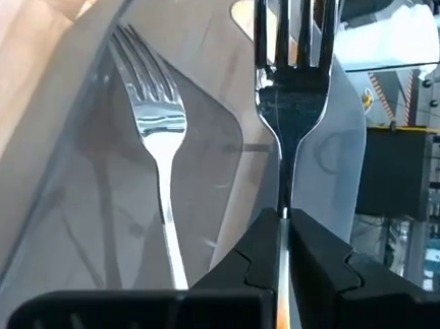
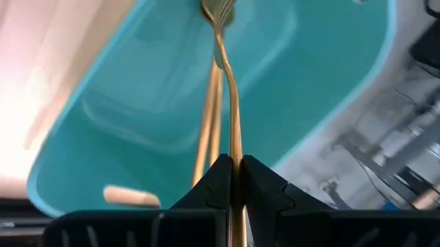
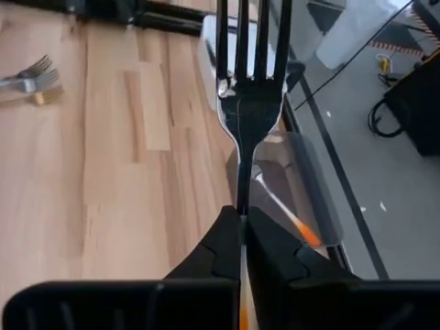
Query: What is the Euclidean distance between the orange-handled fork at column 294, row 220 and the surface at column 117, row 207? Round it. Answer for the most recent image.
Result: Around 11 inches
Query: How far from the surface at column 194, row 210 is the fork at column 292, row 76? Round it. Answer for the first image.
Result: Around 5 inches
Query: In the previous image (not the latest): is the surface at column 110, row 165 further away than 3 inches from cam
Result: Yes
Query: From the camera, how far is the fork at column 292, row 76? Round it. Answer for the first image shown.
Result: Around 4 inches
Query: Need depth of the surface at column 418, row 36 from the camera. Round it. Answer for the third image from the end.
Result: Around 66 inches
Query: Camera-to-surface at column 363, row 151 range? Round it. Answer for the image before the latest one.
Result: Around 93 inches
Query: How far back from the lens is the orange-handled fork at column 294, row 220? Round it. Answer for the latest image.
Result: Around 19 inches
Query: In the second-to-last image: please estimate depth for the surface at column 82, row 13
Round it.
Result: Around 5 inches
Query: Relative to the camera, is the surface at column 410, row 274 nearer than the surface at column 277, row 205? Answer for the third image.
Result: No
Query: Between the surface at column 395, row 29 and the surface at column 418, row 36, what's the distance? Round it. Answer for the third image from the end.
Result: Around 5 inches
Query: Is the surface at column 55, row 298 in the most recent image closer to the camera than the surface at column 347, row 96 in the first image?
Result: Yes
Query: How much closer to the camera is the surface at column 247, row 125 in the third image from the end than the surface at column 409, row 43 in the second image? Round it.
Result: 60 inches
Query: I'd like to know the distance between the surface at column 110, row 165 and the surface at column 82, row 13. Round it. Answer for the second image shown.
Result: Around 4 inches
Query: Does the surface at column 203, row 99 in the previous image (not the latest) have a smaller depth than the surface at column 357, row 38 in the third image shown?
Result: Yes
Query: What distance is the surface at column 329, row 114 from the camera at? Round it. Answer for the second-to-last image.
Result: Around 6 inches
